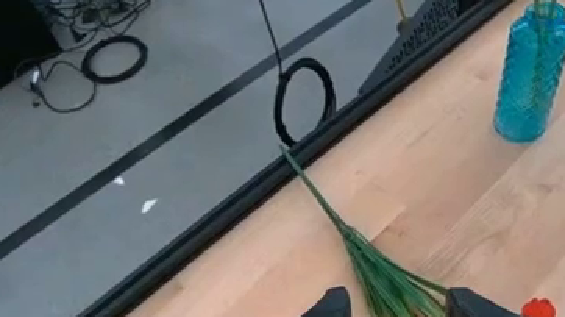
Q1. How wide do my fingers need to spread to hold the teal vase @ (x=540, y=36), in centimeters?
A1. 5.4

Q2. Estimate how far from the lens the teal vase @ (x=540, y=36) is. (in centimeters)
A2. 44.5

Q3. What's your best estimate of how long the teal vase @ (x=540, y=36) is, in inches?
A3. 5.5

